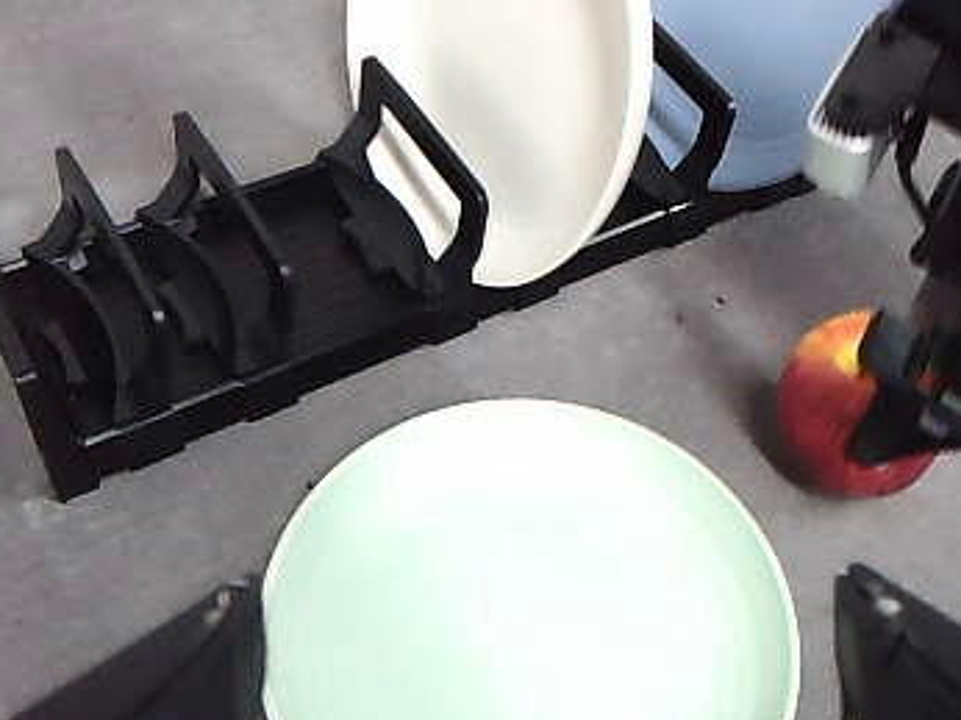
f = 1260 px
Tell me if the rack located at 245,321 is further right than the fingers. no
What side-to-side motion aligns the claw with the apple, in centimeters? 11.1 centimeters right
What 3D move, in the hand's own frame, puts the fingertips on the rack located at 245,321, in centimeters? 13.2 centimeters left, 10.2 centimeters down, 39.5 centimeters forward
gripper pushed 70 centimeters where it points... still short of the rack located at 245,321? no
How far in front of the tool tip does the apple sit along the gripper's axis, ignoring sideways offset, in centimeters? 36.4 centimeters
